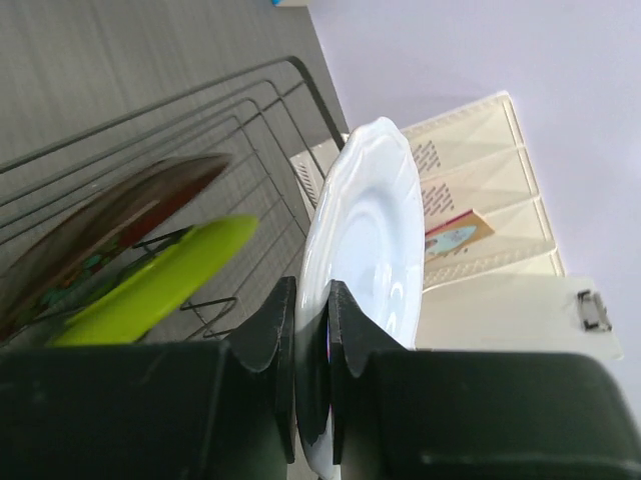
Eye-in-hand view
**Question:** which one is more distant the spot at [333, 328] or the spot at [140, 160]
**Answer:** the spot at [140, 160]

**Question:** Of the spot at [507, 161] and the spot at [275, 213], which sits deeper in the scene?
**Answer:** the spot at [507, 161]

**Question:** What is the true 3D distance from the spot at [140, 160] to the spot at [333, 328]?
**Answer:** 12.0 inches

**Question:** Need depth of the spot at [50, 373] from the camera.
**Answer:** 1.3 inches

**Question:** Straight-line distance, the spot at [267, 232] to the spot at [507, 161]?
**Answer:** 16.7 inches

**Question:** depth of the spot at [267, 232]
**Answer:** 18.0 inches

